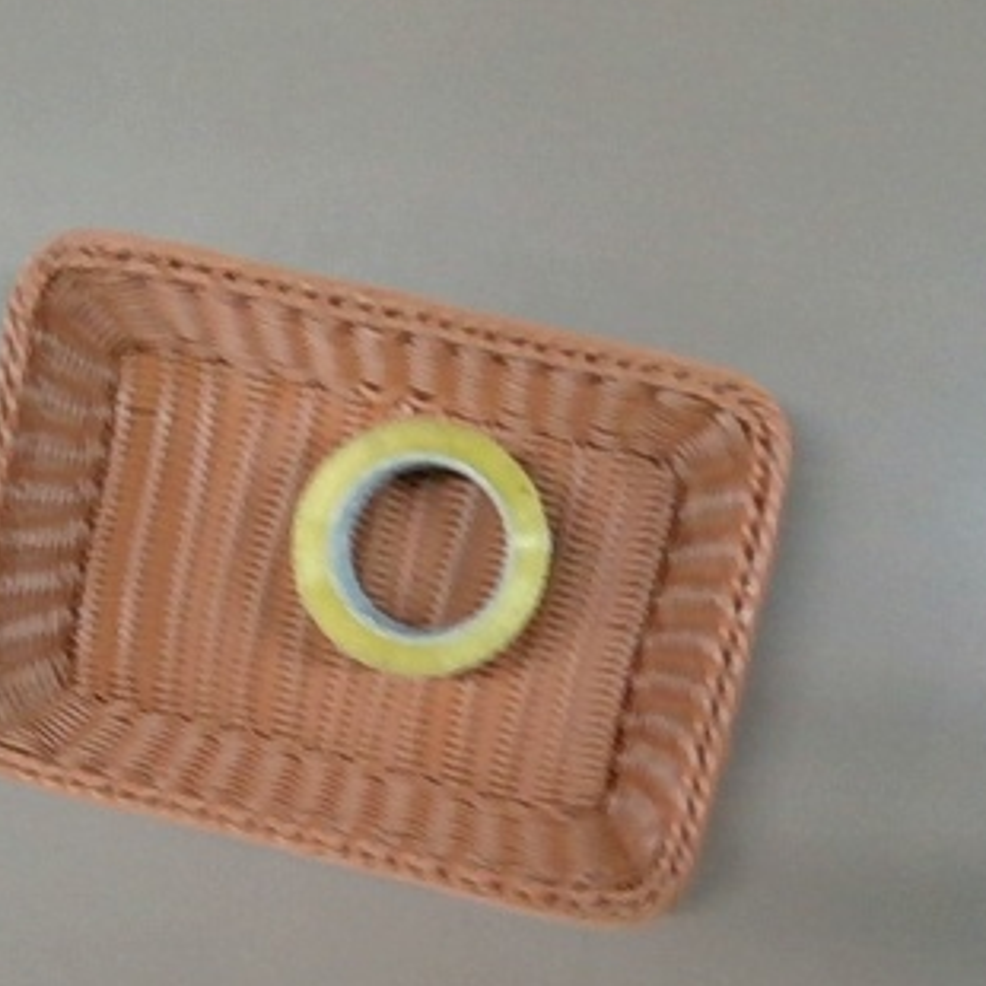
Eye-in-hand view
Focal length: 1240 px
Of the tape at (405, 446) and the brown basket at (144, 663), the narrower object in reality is the tape.
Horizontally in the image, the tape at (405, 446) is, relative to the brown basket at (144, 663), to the right.
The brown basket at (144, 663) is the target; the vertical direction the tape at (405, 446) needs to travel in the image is down.
